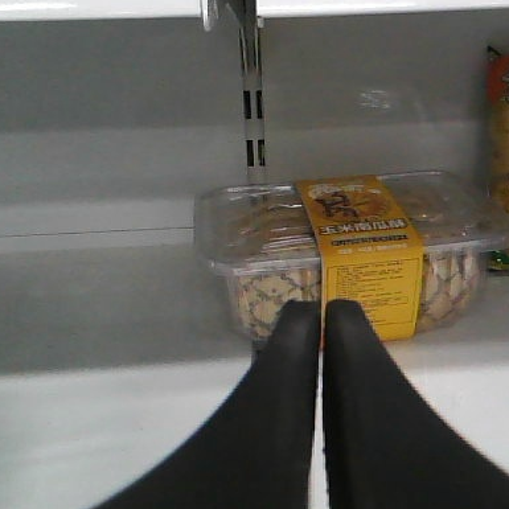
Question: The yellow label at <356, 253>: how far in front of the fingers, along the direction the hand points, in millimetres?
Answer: 310

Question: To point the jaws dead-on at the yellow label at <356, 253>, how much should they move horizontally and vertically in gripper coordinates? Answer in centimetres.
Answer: right: 2.7, then down: 14.0

